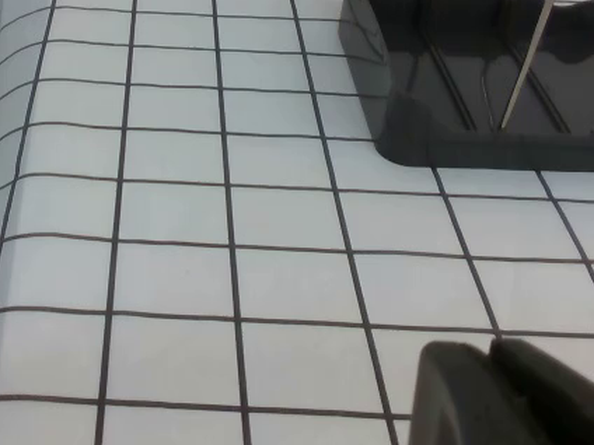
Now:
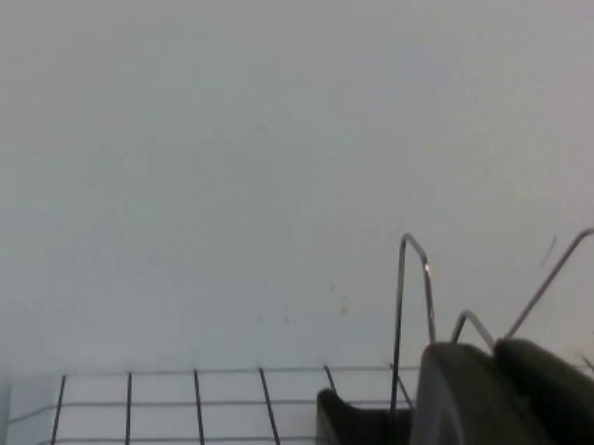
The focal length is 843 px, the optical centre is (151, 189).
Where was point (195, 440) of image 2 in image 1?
[208, 15]
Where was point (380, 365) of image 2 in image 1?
out of view
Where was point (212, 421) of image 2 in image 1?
[227, 1]
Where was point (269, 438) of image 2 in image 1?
[288, 18]
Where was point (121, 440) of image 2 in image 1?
[126, 11]
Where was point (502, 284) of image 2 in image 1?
out of view
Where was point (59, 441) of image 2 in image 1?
[59, 7]
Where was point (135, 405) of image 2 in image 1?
out of view
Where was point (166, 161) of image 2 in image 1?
out of view
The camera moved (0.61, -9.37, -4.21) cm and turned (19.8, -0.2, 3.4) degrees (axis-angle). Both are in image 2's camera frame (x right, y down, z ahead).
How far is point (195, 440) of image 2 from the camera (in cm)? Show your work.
Match in image 1: (208, 15)
Lens distortion: small
Without the rotation = (208, 15) rotated by (-19.8, 0.2, -3.4) degrees = (209, 306)
Parallax in y = 306 - 440 = -134 px
Pixels from centre = 306 - 189 = 117 px
Depth = (focal length · move down - pixels from centre · move ahead) / parallax = (843 · (-9.37) - 117 · (-4.21)) / (-134) = (-7898.91 - (-492.57)) / (-134) = -7406.34 / (-134) = 55.3 cm
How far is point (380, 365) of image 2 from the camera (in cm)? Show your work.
Match in image 1: out of view, so can't triangulate
Estimated depth ≈ 64.3 cm
